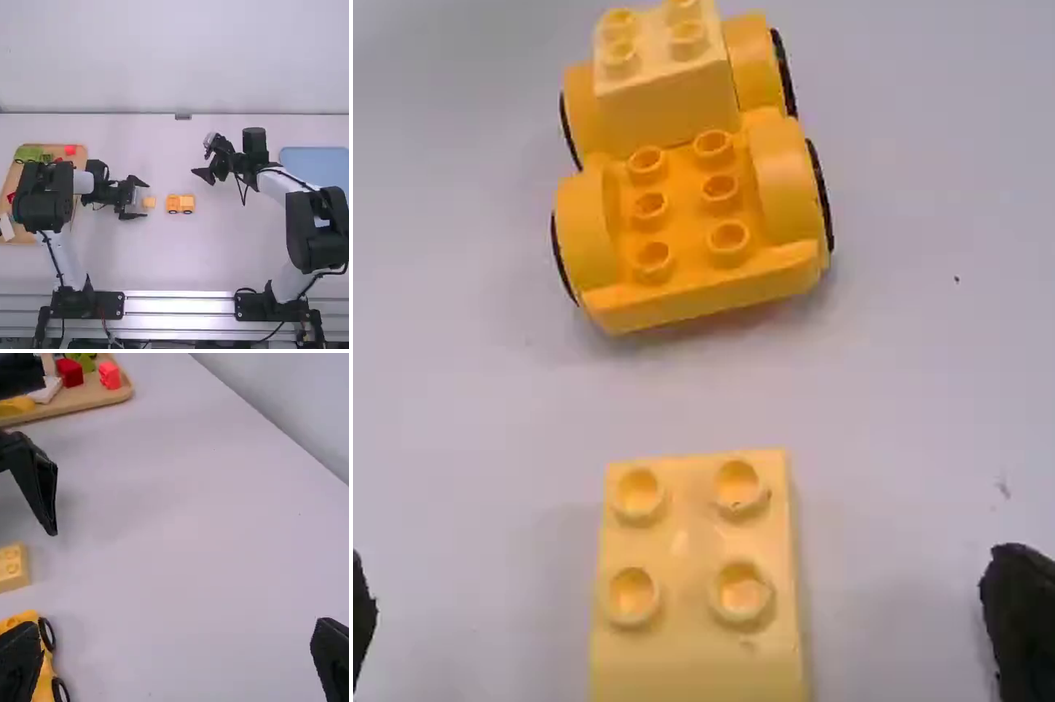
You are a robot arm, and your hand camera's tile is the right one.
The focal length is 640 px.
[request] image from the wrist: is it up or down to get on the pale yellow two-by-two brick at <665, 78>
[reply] Direction: up.
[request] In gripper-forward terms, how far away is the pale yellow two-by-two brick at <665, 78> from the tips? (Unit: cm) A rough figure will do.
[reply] Approx. 8cm.
